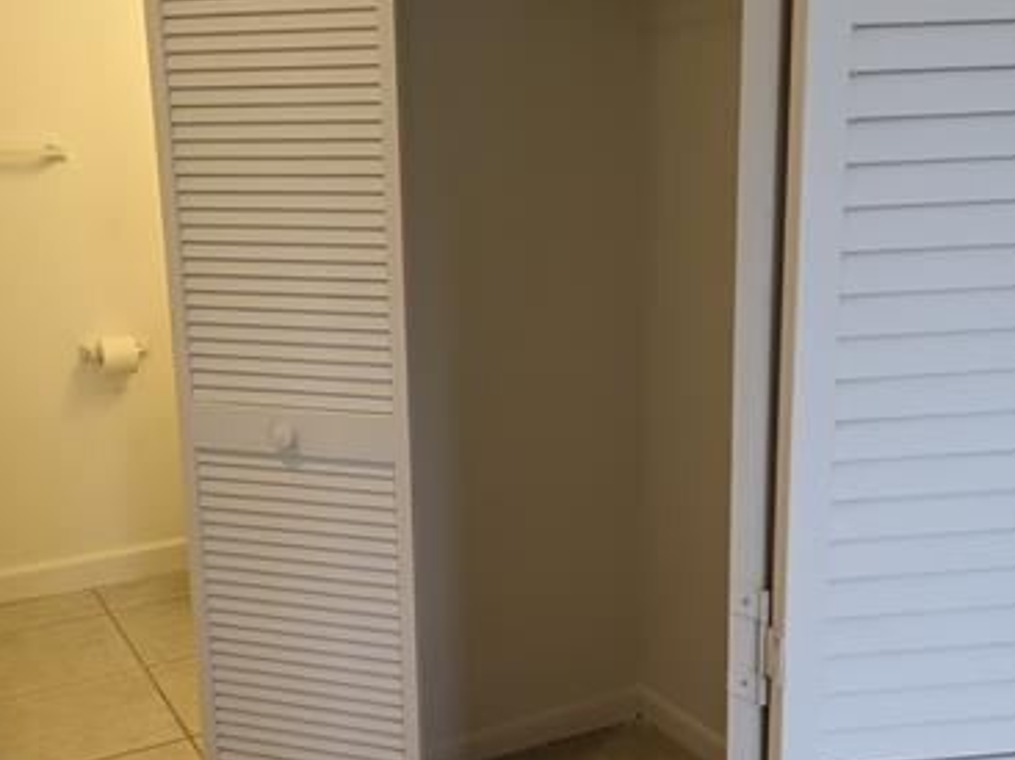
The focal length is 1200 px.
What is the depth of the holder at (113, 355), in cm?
367.5
